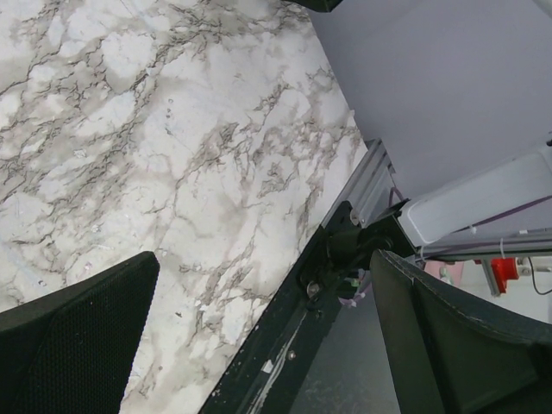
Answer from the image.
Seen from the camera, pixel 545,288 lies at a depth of 78.9 centimetres.
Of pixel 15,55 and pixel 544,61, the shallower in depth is pixel 15,55.
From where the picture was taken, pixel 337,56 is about 72.3 centimetres away.
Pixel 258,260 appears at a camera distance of 48.6 centimetres.
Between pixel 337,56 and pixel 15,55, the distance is 55.8 centimetres.
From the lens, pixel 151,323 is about 36.5 centimetres away.
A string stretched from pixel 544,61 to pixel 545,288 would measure 48.5 centimetres.
